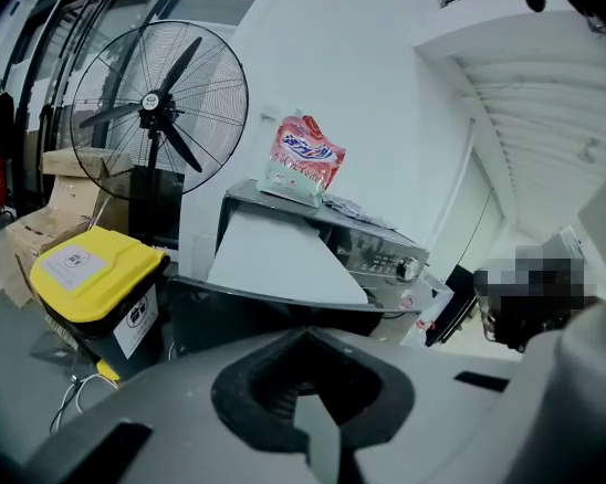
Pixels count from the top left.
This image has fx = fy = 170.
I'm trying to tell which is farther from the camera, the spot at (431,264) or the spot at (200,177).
spot at (431,264)

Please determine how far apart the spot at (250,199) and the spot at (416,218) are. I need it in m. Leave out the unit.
1.65

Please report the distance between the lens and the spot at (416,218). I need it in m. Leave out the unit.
1.41

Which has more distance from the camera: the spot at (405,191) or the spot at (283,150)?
spot at (405,191)

